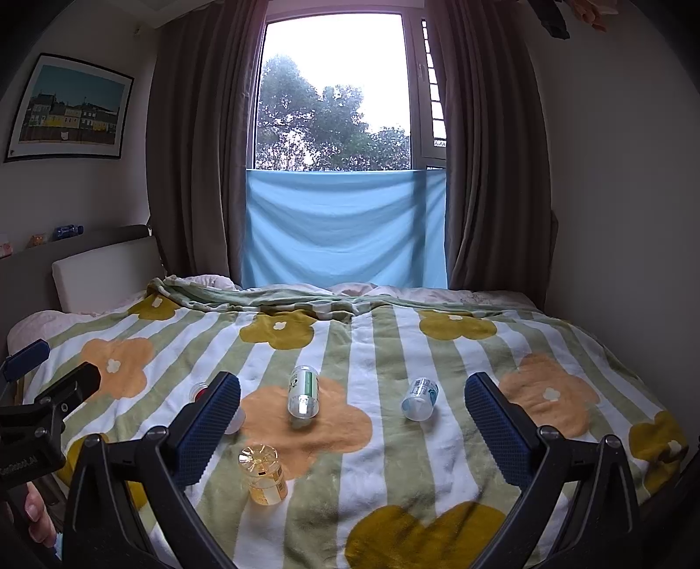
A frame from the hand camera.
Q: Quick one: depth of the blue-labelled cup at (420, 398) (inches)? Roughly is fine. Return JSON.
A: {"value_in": 18}
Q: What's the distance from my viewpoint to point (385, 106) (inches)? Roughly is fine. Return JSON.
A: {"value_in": 46}
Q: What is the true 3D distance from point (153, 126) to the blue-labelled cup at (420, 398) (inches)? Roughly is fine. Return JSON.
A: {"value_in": 66}
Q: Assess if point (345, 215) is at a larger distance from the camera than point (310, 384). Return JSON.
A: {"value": true}
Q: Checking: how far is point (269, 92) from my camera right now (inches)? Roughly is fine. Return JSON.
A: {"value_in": 44}
